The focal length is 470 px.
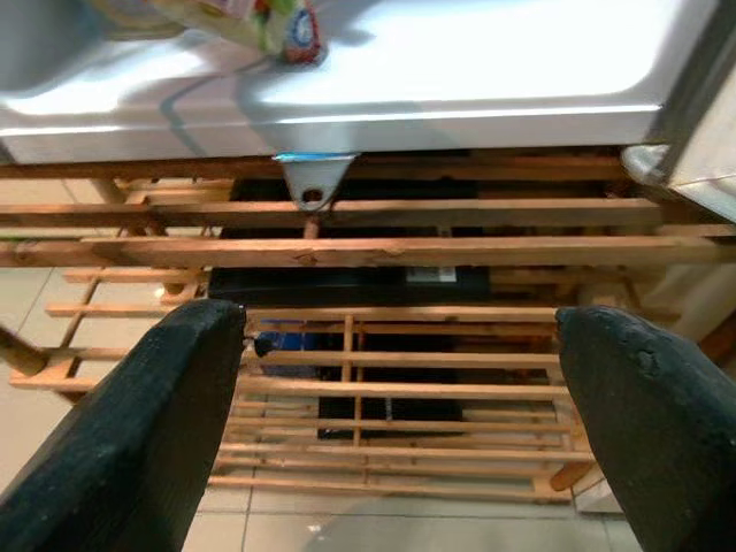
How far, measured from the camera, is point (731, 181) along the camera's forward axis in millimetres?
213

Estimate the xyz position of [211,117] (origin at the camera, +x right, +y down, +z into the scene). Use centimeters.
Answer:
(-8.7, -8.3, 25.4)

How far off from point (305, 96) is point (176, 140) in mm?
83

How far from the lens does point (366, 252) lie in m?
0.25

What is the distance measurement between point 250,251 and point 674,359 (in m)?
0.22

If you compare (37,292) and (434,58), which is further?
(37,292)

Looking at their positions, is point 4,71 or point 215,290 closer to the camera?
point 4,71

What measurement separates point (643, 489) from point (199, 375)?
0.07m

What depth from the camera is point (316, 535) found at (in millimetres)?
724

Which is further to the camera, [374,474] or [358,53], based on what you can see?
[374,474]

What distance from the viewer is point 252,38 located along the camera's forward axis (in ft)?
0.84

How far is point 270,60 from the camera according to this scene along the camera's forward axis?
0.26 metres

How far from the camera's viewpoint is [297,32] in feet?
0.84

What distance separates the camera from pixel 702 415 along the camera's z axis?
6.1 centimetres

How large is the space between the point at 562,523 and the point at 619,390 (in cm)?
76.2

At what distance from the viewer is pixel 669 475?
6.6 centimetres

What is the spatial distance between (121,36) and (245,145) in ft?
0.37

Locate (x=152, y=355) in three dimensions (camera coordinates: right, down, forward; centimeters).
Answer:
(-3.2, 1.3, 6.8)

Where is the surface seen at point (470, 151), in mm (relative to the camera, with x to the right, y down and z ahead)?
(60, -70, 274)

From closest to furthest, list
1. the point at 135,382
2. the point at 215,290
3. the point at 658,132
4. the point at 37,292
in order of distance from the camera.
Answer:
the point at 135,382, the point at 658,132, the point at 215,290, the point at 37,292

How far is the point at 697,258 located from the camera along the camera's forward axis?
24.8 centimetres

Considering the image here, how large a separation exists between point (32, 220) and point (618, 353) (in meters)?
0.31

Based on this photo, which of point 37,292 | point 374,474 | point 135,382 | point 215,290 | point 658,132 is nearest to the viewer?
point 135,382
